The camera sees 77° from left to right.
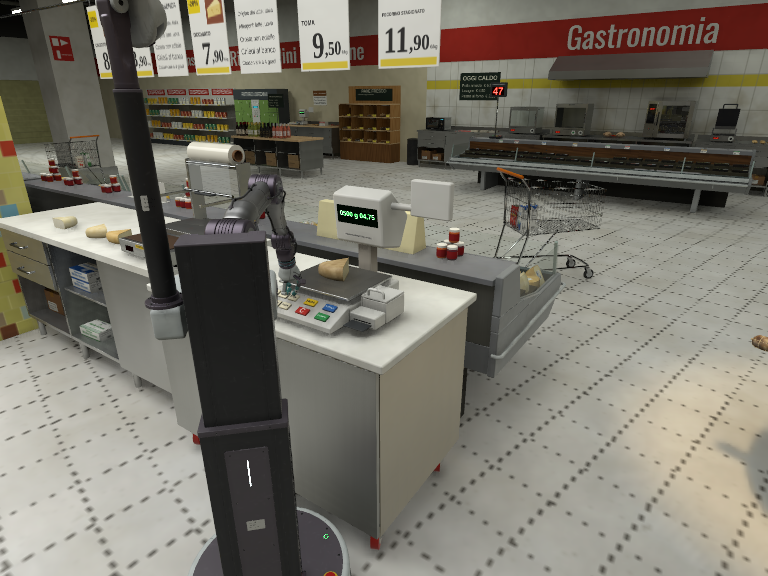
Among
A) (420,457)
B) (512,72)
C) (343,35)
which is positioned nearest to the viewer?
(420,457)

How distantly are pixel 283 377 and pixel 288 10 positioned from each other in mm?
14496

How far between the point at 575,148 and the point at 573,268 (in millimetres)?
4751

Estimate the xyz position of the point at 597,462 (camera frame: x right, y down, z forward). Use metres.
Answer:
(1.030, 0.842, 2.322)

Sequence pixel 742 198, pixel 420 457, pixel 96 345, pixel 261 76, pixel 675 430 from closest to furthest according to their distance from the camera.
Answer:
1. pixel 420 457
2. pixel 675 430
3. pixel 96 345
4. pixel 742 198
5. pixel 261 76

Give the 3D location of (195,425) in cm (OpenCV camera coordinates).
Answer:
(-89.1, 65.0, 227.4)

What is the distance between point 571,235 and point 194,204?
15.776 feet

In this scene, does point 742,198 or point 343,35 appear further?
point 742,198

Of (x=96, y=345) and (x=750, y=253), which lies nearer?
(x=96, y=345)

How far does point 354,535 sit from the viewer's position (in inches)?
76.24

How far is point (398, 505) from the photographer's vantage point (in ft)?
6.071

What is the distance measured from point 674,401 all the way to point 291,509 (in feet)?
8.023

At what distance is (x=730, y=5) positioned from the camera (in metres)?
8.395

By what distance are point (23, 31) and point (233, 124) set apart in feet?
29.137

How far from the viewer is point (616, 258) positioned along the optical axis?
523.9cm

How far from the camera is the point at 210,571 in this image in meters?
1.527

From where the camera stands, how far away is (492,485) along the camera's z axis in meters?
2.185

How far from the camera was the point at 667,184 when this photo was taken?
7.228 meters

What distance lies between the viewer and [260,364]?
3.692 ft

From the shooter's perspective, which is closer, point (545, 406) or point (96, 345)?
point (545, 406)

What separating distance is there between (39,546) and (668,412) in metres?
3.065

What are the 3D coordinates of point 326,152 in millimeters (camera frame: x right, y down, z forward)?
(-1610, -3793, 13472)

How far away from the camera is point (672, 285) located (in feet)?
14.735
